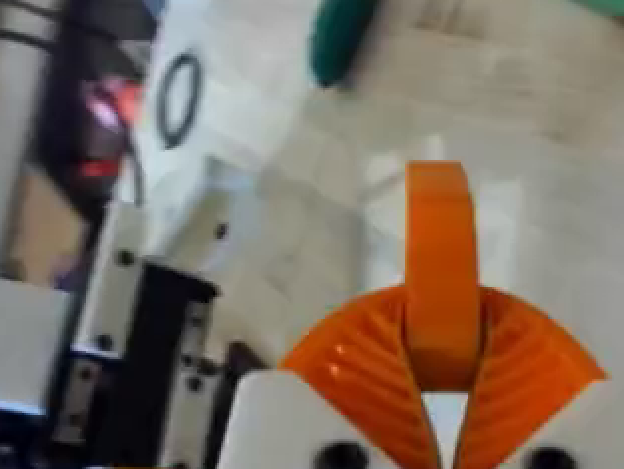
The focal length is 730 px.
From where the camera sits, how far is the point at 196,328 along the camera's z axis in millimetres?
358

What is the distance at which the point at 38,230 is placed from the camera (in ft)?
5.89

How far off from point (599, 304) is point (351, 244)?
0.719ft

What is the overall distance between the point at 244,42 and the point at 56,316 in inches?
17.85

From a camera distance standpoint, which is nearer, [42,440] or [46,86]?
[42,440]

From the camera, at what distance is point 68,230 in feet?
5.19

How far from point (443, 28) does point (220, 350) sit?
1.145ft

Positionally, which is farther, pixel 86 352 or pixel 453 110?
pixel 453 110

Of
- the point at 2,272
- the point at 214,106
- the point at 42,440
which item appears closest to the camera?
the point at 42,440

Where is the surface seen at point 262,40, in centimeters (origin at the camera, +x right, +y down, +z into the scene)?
(-4.4, -18.1, 71.0)

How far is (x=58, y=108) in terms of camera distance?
221.5cm

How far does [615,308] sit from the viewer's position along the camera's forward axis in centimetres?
32.3

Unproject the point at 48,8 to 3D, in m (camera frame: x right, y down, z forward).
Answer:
(-0.715, -0.623, 2.199)

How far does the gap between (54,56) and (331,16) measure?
6.029 ft

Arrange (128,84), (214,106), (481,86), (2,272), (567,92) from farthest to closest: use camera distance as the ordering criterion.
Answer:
(2,272) → (128,84) → (214,106) → (481,86) → (567,92)

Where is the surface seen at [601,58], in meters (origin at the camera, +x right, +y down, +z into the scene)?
(0.147, -0.090, 0.360)

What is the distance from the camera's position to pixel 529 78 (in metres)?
0.40

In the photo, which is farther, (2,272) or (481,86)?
(2,272)

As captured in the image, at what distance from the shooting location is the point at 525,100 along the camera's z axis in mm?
400

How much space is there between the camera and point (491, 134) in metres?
0.42

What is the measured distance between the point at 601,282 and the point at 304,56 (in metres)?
0.38

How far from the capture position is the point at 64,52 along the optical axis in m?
2.21

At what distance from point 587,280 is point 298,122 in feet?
1.10
